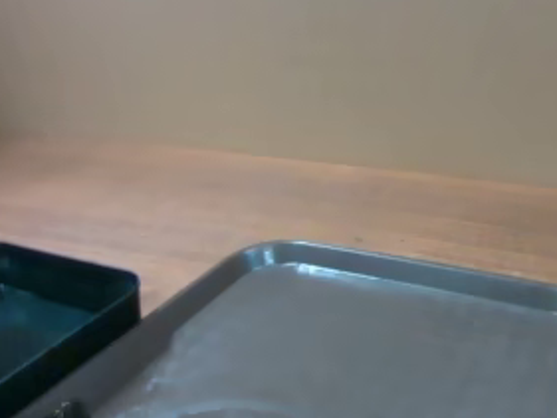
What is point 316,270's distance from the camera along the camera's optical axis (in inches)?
20.37

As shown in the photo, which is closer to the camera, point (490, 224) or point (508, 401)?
point (508, 401)

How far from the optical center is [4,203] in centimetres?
75.7

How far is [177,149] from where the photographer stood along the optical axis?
2.807 ft

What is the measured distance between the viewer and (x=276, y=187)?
0.694 m

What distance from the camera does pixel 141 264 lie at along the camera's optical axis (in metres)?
0.581

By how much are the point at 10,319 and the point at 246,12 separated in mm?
391

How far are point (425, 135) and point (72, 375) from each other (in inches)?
15.89

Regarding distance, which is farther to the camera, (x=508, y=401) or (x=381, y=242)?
(x=381, y=242)

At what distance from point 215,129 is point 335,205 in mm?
245

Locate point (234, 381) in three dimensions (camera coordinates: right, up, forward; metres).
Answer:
(-0.024, -0.106, 0.412)

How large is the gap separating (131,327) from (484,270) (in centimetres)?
24.7

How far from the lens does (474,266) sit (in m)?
0.491

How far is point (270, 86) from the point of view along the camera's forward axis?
0.744 metres

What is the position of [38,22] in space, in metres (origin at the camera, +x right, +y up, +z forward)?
(-0.306, 0.245, 0.910)

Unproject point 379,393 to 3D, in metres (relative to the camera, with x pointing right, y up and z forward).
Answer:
(0.061, -0.109, 0.378)

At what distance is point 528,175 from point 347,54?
225mm

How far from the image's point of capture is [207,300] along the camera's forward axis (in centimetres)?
50.0

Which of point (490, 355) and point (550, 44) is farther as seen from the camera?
point (550, 44)

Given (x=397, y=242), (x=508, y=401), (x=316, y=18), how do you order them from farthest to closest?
(x=316, y=18) → (x=397, y=242) → (x=508, y=401)

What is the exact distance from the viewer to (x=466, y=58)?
597mm

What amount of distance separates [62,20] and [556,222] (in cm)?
67.0

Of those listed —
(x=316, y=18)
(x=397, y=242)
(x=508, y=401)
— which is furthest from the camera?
(x=316, y=18)
